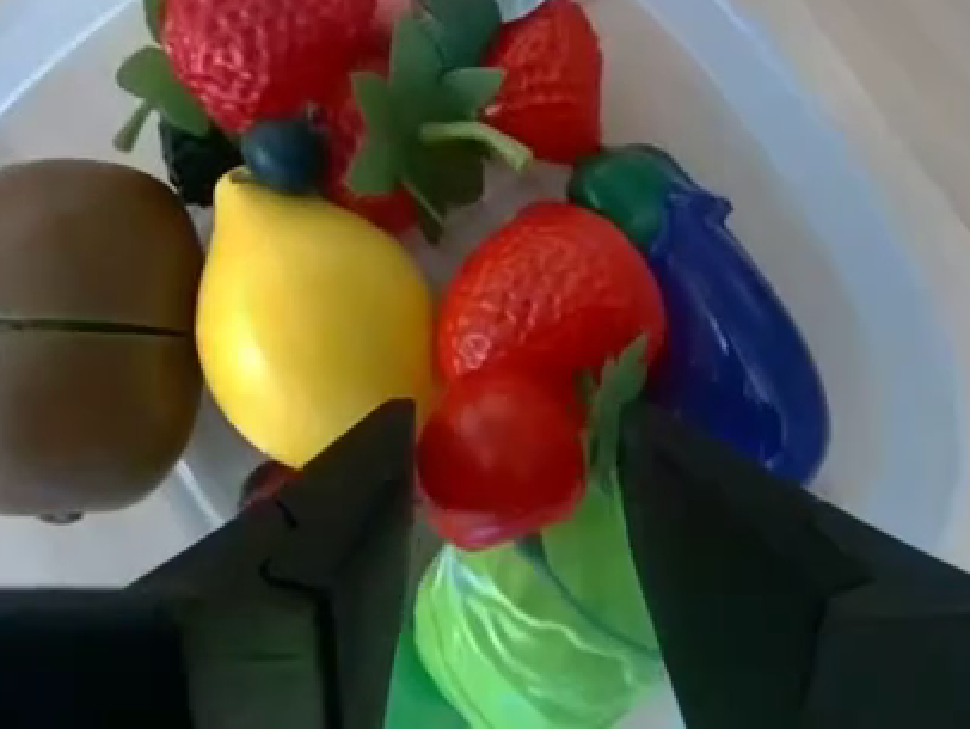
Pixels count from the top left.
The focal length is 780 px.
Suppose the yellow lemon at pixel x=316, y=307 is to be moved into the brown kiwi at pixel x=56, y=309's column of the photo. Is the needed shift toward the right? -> No.
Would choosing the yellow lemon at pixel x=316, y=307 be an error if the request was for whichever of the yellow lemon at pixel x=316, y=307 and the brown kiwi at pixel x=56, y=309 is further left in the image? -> Yes.
